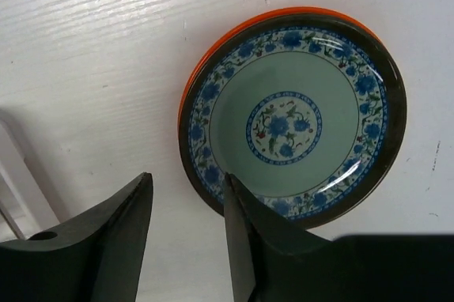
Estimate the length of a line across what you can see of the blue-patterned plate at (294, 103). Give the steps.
Actual size ≈ 15.0 cm
Opposite edges: (185, 97), (403, 132)
Size in pixels = √((403 - 185)² + (132 - 97)²) = 221 px
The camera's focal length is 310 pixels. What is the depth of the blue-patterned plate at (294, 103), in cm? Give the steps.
Distance from the camera = focal length · actual size / size in pixels = 310 · 15.0 / 221 = 21.0 cm
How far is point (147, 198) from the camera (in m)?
0.140
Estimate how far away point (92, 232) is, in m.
0.078
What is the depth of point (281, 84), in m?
0.206
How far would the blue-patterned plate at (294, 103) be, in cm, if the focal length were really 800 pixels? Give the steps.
Distance from the camera = focal length · actual size / size in pixels = 800 · 15.0 / 221 = 54.3 cm
